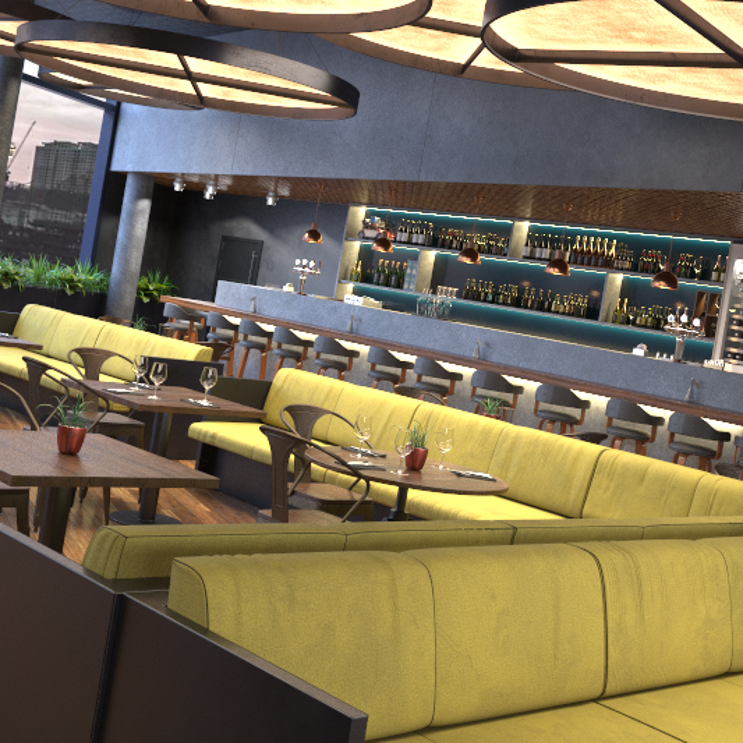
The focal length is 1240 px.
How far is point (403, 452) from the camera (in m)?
5.769
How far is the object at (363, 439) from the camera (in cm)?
614.6
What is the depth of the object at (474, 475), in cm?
612.8
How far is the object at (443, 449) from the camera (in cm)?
623.6
